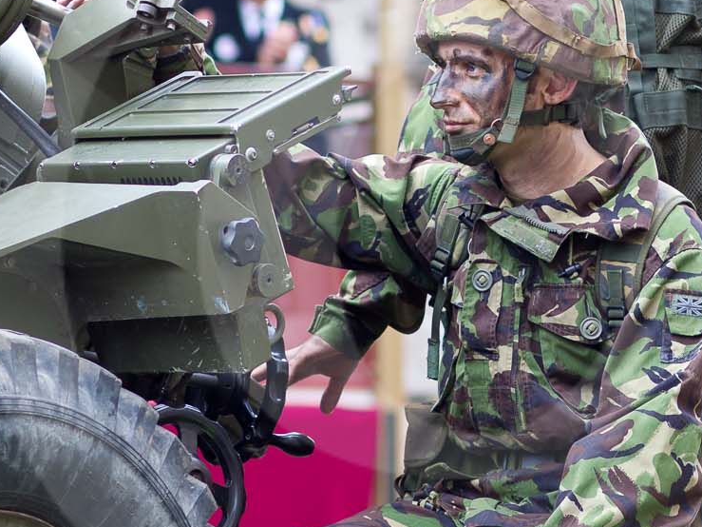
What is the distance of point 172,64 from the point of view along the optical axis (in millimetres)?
5762

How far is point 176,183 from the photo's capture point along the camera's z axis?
17.2 ft

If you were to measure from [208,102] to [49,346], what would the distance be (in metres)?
0.75

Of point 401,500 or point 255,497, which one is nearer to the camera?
point 401,500

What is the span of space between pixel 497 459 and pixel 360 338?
1.37 feet

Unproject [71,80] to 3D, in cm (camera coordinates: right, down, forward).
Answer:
(-52, -34, 551)

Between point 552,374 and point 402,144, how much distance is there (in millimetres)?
802

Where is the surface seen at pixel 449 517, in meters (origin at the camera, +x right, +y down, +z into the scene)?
(0.19, 0.48, 5.65)

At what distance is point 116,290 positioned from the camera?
5.31 metres

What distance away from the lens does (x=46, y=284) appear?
17.3 feet

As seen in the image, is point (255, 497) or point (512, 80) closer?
point (512, 80)

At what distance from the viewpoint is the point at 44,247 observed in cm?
515

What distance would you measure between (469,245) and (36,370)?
3.60 ft

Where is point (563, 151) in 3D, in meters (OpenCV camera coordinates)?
(0.40, -0.21, 5.60)

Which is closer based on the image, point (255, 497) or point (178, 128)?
point (178, 128)

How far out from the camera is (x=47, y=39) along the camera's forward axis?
247 inches

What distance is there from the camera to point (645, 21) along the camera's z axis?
6.45m

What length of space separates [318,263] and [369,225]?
17 cm

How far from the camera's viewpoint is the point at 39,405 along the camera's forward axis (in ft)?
15.8

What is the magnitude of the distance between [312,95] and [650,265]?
0.70 m

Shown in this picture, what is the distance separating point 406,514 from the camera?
562 centimetres
